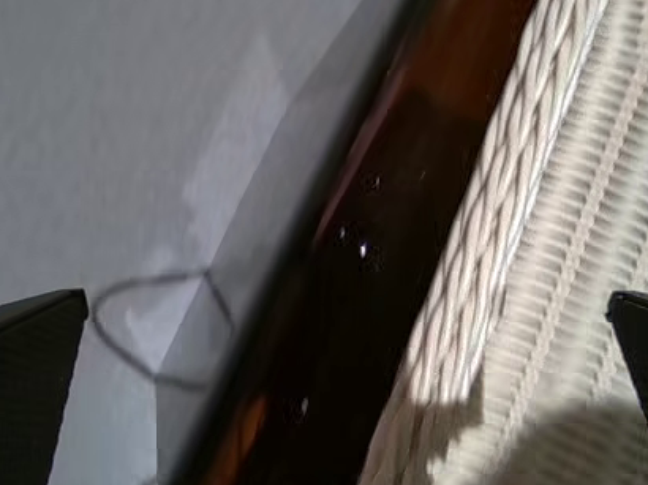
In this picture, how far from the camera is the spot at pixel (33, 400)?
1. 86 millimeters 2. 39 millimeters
1

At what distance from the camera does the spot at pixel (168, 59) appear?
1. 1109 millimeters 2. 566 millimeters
2

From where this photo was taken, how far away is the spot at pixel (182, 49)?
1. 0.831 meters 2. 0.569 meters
2

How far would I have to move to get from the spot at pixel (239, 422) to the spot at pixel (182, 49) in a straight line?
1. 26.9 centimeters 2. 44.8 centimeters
2

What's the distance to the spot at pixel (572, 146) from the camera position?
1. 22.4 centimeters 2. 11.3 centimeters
1

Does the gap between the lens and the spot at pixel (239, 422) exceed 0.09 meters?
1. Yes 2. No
1

